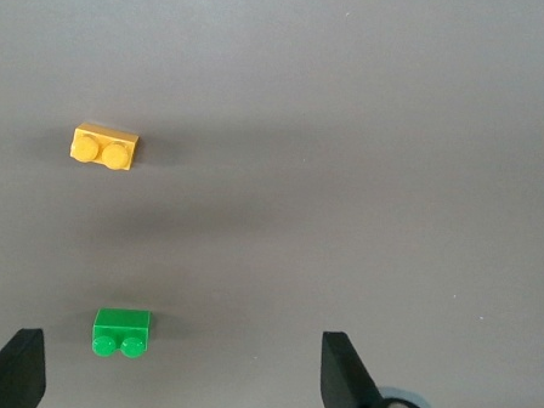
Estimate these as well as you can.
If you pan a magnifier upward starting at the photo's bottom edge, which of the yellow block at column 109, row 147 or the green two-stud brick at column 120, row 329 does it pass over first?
The green two-stud brick
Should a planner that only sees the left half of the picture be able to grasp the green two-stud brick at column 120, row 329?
Yes
